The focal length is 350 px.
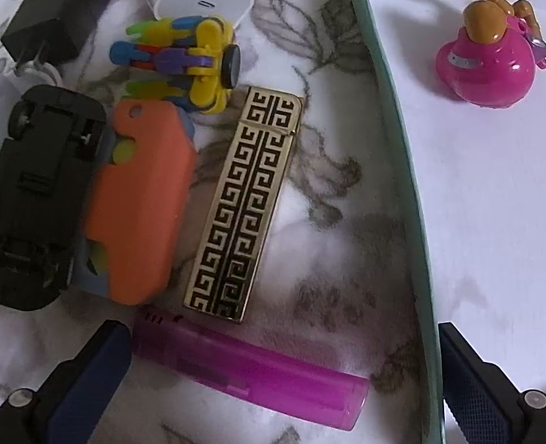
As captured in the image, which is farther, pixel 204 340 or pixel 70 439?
pixel 204 340

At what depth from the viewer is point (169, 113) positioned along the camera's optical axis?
110 mm

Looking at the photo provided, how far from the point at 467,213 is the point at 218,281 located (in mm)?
95

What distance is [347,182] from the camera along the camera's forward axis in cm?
12.6

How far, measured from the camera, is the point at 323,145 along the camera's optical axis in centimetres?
12.9

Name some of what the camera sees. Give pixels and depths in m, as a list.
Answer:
- orange toy (140, 206): 0.105 m
- black charger (57, 14): 0.110 m
- purple lighter (252, 375): 0.101 m
- black toy car (40, 195): 0.093 m
- teal-rimmed white tray (389, 114): 0.113 m
- colourful toy (183, 63): 0.101 m

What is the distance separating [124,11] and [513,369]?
244 mm

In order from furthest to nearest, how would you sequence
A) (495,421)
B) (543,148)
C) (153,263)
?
1. (543,148)
2. (153,263)
3. (495,421)

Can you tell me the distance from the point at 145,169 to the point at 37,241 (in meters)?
0.042

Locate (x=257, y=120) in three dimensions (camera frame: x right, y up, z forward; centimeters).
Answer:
(-0.5, 3.4, 11.6)

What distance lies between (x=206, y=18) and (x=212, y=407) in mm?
135

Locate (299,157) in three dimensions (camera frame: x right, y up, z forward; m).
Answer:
(0.010, 0.024, 0.128)

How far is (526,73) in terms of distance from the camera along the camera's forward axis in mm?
97

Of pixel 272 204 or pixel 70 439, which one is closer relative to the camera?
pixel 70 439

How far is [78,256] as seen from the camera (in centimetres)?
10.3

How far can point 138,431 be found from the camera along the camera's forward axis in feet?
0.356

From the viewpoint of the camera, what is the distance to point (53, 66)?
132 millimetres

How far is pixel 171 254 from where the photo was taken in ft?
0.367
